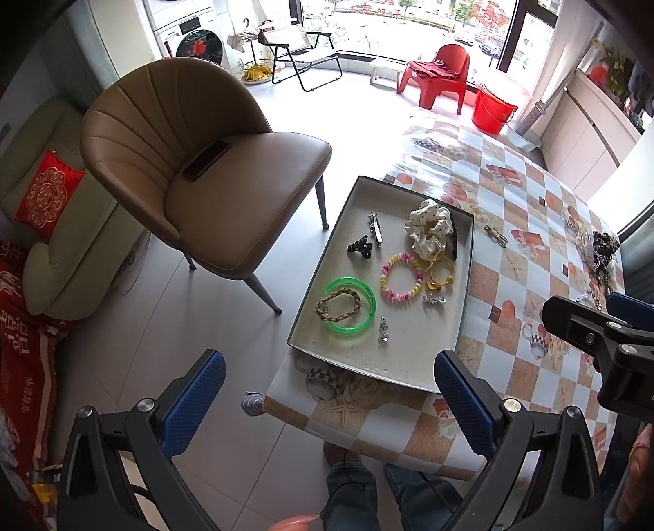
1. Which is further into the scene, point (x=185, y=365) or point (x=213, y=354)?
Out of point (x=185, y=365) and point (x=213, y=354), the one further from the camera is point (x=185, y=365).
2. closer to camera: point (x=251, y=126) or point (x=286, y=385)?
Weighing point (x=251, y=126) against point (x=286, y=385) for camera distance, the nearer is point (x=286, y=385).
3. Could you work out the distance between point (x=337, y=459) and point (x=185, y=365) (cm)?
The segment joining point (x=337, y=459) and point (x=185, y=365) has a length of 67.1cm.
4. Please estimate how far point (x=251, y=126) lies from point (x=286, y=385). Report lengths in cm.
A straight line from point (x=251, y=126) to point (x=286, y=385) would be 74.4cm long.
5. Which would the camera see as farther away: point (x=433, y=362) or point (x=185, y=382)?
Comparing how far point (x=433, y=362) and point (x=185, y=382) are from the camera, the farther is point (x=433, y=362).
6. Could you estimate how far point (x=337, y=459) is from the camera (cm)?
The distance between the lens and point (x=337, y=459) is 68.5cm.
7. Taking depth into account, what's the distance between point (x=213, y=354) and point (x=433, y=362) (cm)?
The distance from point (x=213, y=354) to point (x=433, y=362) is 30.0cm.
